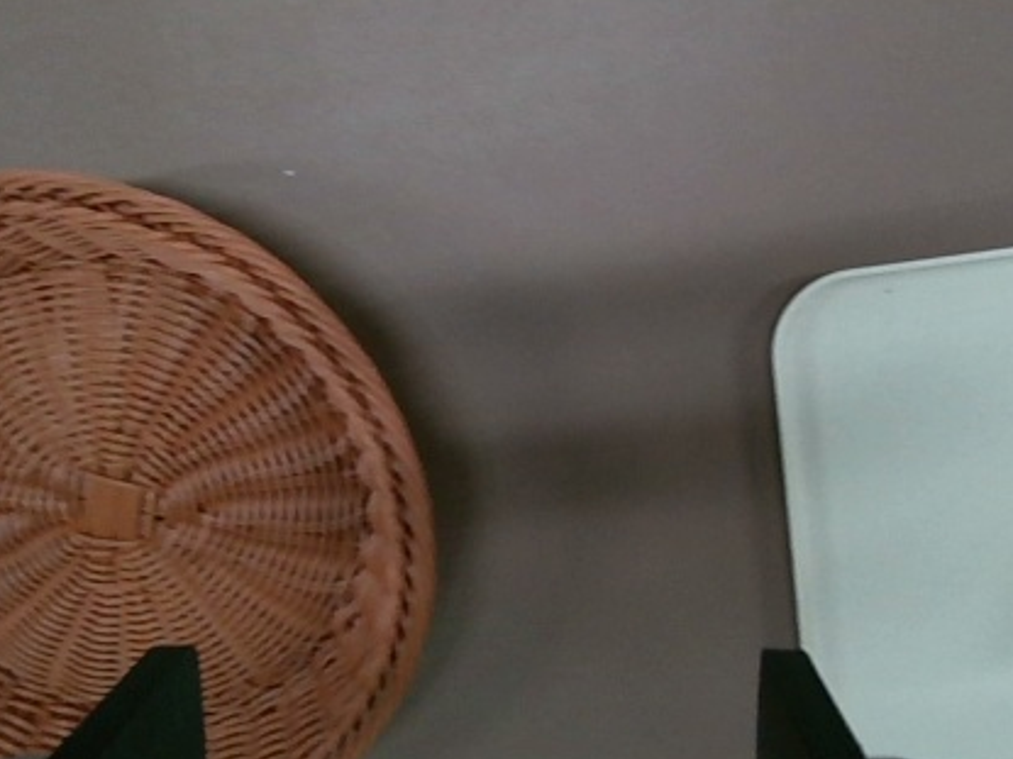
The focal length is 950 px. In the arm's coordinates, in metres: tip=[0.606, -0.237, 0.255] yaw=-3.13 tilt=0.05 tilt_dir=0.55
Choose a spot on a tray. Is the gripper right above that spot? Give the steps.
Tray: at (965, 518)
Where the gripper would land: (551, 367)
Error right in the image ~ 0.182 m
Error up in the image ~ -0.069 m
Image right, in the arm's axes = (cos(yaw), sin(yaw)) = (cos(-3.13), sin(-3.13)) = (-1.000, -0.012)
Image up, in the arm's axes = (-sin(yaw), cos(yaw)) = (0.012, -1.000)
Move = error right * image right + error up * image up = 0.182 * (-1.000, -0.012) + (-0.069) * (0.012, -1.000) = (-0.183, 0.067) m
New position = tip + move = (0.606, -0.237) + (-0.183, 0.067) = (0.423, -0.170) m
Length of the move = sqrt((-0.183)**2 + 0.067**2) = 0.195 m
Lined up (within 0.02 m)? 0.195 >= 0.02, so no
